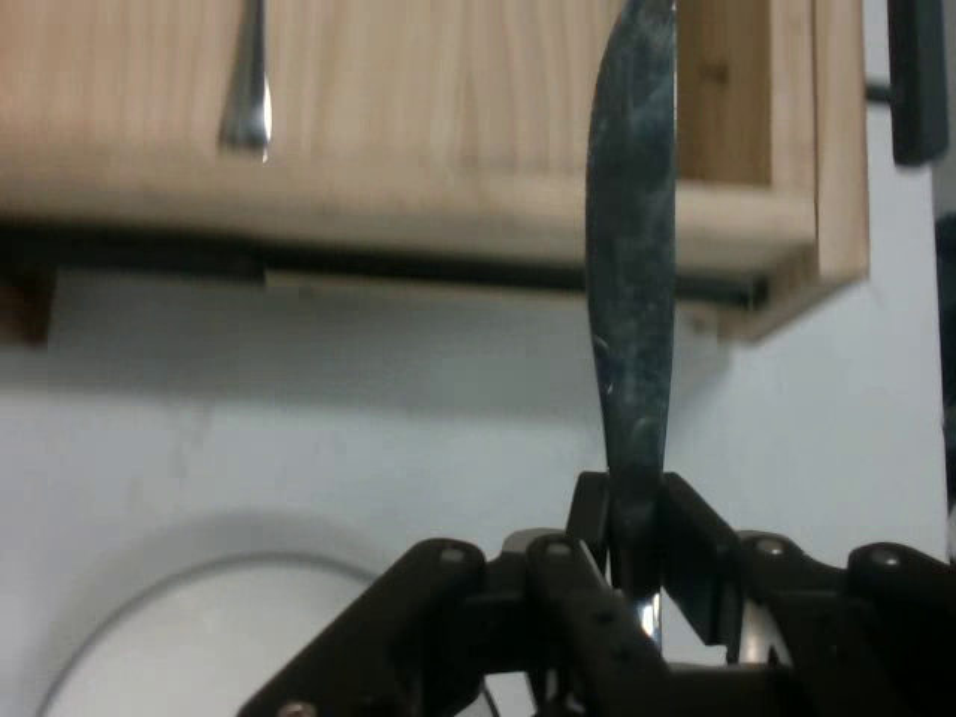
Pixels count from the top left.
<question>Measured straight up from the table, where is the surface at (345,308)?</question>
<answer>0 cm</answer>
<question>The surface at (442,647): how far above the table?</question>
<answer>23 cm</answer>
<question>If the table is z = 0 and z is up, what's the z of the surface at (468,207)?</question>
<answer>8 cm</answer>
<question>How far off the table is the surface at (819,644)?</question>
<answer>26 cm</answer>
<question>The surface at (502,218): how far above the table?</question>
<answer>8 cm</answer>
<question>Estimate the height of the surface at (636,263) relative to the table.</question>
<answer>21 cm</answer>
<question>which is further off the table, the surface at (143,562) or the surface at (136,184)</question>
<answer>The surface at (136,184)</answer>
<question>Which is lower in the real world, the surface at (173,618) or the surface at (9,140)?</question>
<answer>The surface at (173,618)</answer>
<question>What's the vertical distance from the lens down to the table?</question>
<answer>37 cm</answer>
